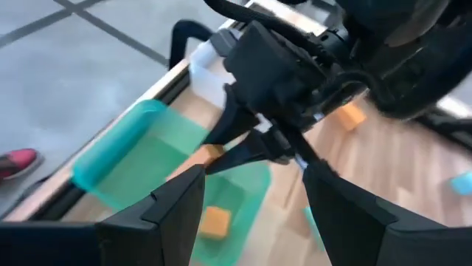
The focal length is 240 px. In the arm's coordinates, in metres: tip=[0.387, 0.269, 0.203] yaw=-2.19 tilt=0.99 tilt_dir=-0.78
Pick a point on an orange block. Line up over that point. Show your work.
Orange block: pixel (214, 228)
Going straight down, the gripper lands at: (203, 254)
Error right in the picture ≈ 0.007 m
Error up in the picture ≈ 0.022 m
Picture right, in the arm's axes = (cos(yaw), sin(yaw)) = (cos(-2.19), sin(-2.19)) = (-0.580, -0.814)
Picture up, in the arm's axes = (-sin(yaw), cos(yaw)) = (0.814, -0.580)
Move = error right × picture right + error up × picture up = 0.007 × (-0.580, -0.814) + 0.022 × (0.814, -0.580) = (0.014, -0.018) m
Target = tip + move = (0.387, 0.269) + (0.014, -0.018) = (0.401, 0.251) m
Length of the move = √(0.014² + (-0.018)²) = 0.023 m
Already lined up (within 0.02 m)? 0.023 ≥ 0.02, so no
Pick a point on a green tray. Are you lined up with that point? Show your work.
Green tray: pixel (125, 166)
Going straight down, the gripper lands at: (203, 254)
Error right in the picture ≈ -0.110 m
Error up in the picture ≈ 0.097 m
Picture right, in the arm's axes = (cos(yaw), sin(yaw)) = (cos(-2.19), sin(-2.19)) = (-0.580, -0.814)
Picture up, in the arm's axes = (-sin(yaw), cos(yaw)) = (0.814, -0.580)
Move = error right × picture right + error up × picture up = -0.110 × (-0.580, -0.814) + 0.097 × (0.814, -0.580) = (0.143, 0.033) m
Target = tip + move = (0.387, 0.269) + (0.143, 0.033) = (0.530, 0.302) m
Length of the move = √(0.143² + 0.033²) = 0.147 m
Lined up (within 0.02 m)? 0.147 ≥ 0.02, so no
